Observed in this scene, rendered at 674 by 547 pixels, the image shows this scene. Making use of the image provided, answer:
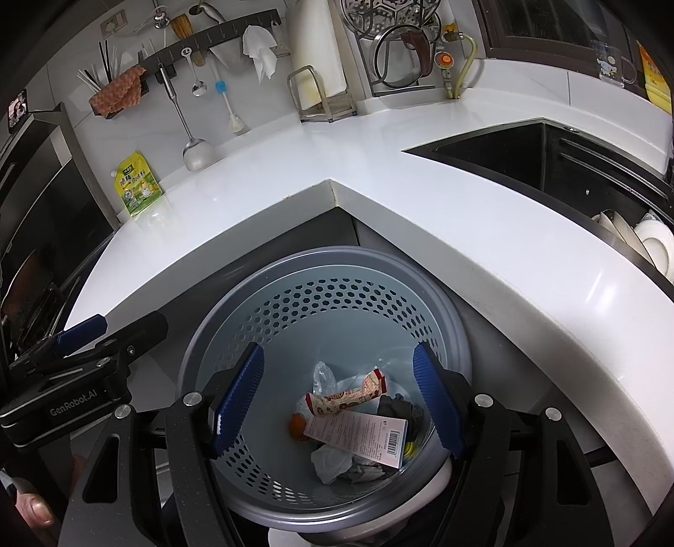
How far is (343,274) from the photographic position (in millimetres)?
289

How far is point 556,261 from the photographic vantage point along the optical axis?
0.11m

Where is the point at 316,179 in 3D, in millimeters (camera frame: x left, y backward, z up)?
(24, -266, 118)

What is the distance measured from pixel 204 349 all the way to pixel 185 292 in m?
0.07

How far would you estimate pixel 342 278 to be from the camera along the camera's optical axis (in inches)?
11.58

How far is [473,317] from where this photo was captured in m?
0.17

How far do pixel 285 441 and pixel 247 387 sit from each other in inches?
11.69

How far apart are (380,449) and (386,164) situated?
323 mm

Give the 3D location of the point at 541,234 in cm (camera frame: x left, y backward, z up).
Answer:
(-12.9, -12.5, 3.4)

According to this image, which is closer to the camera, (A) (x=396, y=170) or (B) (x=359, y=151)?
(A) (x=396, y=170)

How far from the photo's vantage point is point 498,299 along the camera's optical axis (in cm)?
12.1

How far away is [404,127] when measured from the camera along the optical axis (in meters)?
0.36

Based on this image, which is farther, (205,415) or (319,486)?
(319,486)

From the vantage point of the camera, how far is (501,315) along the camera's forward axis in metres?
0.12

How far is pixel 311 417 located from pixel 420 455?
10.17 inches

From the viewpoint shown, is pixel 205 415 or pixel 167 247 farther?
pixel 167 247

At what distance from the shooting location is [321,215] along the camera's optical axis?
11.32 inches

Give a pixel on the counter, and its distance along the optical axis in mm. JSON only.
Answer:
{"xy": [442, 219], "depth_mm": 159}
